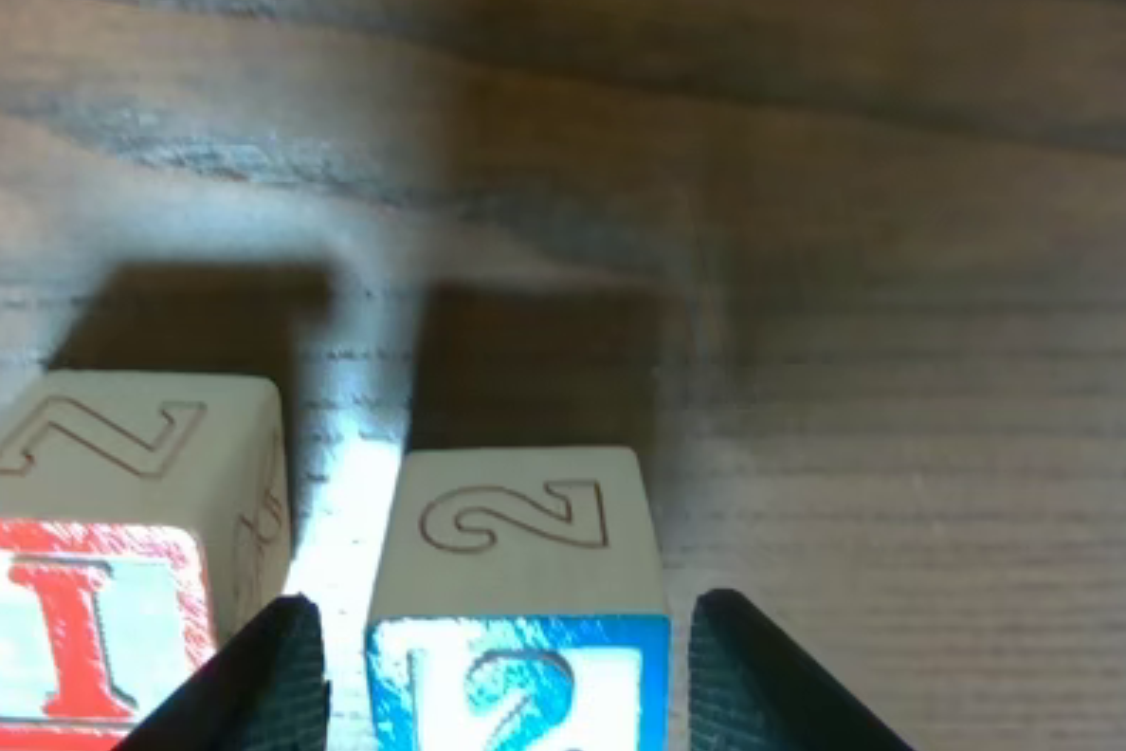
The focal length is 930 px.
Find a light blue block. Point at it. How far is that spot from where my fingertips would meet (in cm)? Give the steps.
Where the fingertips would meet: pixel (492, 665), depth ≈ 9.5 cm
Light blue block: pixel (518, 698), depth ≈ 8.6 cm
Forward = object depth - fingertip depth = 8.6 - 9.5 = -0.9 cm
Right of the fingertips ≈ 0.2 cm
Down from the fingertips ≈ 0.0 cm
Straight-line distance = sqrt(forward^2 + right^2 + down^2) = sqrt((-0.9)^2 + 0.2^2 + 0.0^2) = 0.9 cm
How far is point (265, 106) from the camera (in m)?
0.098
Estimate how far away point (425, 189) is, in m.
0.102
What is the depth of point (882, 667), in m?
0.128
